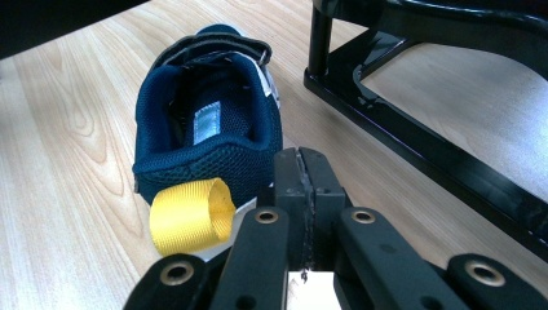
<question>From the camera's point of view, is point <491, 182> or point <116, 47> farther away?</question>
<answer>point <116, 47></answer>
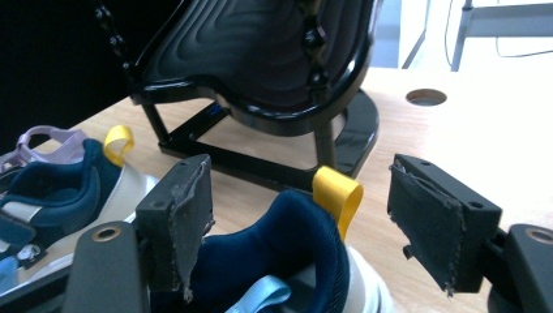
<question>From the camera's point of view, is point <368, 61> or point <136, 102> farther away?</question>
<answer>point <136, 102></answer>
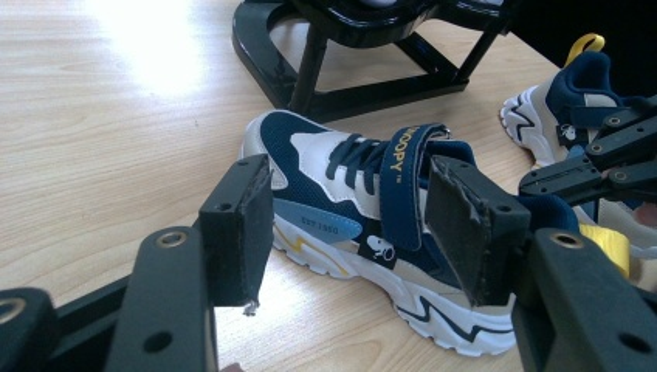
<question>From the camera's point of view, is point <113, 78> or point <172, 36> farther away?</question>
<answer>point <172, 36></answer>
